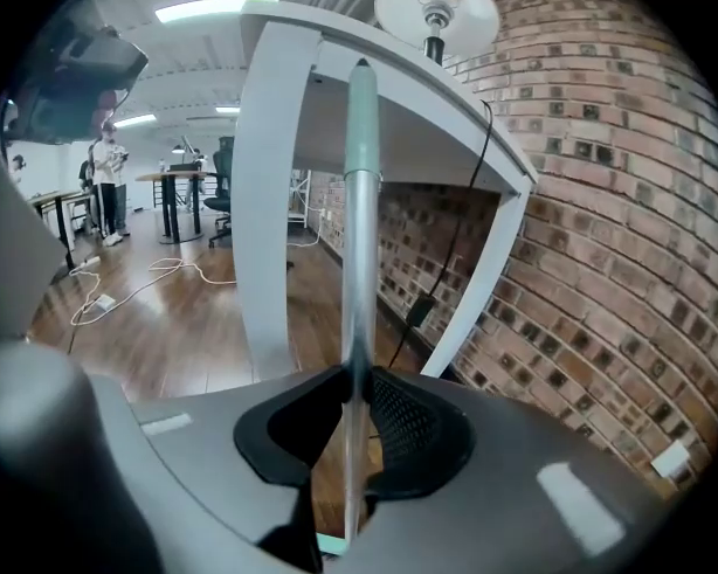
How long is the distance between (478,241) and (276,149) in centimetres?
57.5

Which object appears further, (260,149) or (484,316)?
(484,316)

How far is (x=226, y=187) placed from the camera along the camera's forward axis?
1.714 meters

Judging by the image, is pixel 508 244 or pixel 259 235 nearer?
pixel 259 235

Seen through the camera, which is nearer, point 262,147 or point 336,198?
point 262,147

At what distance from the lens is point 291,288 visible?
1070mm

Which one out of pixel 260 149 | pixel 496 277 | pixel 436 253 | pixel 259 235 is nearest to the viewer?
pixel 260 149

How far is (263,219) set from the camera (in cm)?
13.7

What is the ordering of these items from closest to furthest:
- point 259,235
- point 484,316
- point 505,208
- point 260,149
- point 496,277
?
1. point 260,149
2. point 259,235
3. point 505,208
4. point 496,277
5. point 484,316

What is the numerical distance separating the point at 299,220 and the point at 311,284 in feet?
6.244

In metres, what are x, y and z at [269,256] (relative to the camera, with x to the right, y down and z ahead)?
(-0.085, -0.028, 0.154)

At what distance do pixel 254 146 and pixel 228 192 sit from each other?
98.23 inches

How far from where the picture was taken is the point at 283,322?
19.2 centimetres

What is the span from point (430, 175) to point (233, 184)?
22.04 inches

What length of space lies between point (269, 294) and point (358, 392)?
129mm

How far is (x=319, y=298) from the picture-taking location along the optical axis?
1025 mm

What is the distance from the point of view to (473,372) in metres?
0.514

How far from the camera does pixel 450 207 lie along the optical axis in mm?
552

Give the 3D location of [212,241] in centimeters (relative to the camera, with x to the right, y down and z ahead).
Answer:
(-145.0, -44.2, 141.0)

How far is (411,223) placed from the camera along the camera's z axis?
2.410ft

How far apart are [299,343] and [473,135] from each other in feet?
2.644

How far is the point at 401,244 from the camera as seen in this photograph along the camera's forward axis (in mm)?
805

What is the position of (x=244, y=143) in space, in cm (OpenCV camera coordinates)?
(-9.1, -11.4, 10.0)
